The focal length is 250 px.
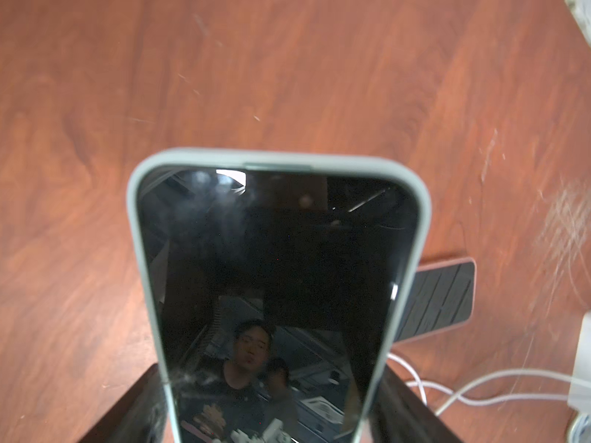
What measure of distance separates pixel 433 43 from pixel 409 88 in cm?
4.6

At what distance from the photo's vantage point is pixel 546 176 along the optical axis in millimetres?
349

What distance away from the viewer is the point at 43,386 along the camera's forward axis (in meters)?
0.153

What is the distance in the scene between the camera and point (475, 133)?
288mm

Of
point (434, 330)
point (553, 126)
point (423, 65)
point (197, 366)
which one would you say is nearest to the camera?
point (197, 366)

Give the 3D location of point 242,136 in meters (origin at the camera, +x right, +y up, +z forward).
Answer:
(-0.041, 0.060, 0.186)

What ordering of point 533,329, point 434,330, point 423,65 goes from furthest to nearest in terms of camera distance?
point 533,329 → point 434,330 → point 423,65

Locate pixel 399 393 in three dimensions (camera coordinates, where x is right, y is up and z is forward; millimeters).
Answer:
(30, -47, 75)

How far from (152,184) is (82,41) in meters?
0.155

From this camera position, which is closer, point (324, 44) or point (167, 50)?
point (167, 50)

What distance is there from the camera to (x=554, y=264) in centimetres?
38.7

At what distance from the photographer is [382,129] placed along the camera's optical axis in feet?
0.776

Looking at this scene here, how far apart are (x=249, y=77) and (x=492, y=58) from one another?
0.861ft

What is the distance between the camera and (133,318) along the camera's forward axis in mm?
171

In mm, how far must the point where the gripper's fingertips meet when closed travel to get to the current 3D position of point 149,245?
62

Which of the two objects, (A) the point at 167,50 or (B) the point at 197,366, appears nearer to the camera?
(B) the point at 197,366

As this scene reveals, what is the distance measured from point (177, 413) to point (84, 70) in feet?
0.607

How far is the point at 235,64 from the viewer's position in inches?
7.01

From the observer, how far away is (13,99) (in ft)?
0.424

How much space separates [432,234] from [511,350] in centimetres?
23.6

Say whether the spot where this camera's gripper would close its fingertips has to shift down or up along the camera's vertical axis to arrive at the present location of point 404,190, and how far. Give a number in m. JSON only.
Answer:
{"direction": "up", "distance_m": 0.059}

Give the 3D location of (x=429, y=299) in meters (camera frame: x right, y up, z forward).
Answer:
(0.143, -0.080, 0.285)

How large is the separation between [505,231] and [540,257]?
0.088 meters

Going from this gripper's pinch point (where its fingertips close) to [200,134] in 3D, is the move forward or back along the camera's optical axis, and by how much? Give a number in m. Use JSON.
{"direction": "forward", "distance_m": 0.080}

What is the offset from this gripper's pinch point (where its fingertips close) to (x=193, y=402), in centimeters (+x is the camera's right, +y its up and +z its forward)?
(-2.6, -0.7, -1.2)

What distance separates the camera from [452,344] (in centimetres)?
32.4

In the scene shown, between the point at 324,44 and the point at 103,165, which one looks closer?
the point at 103,165
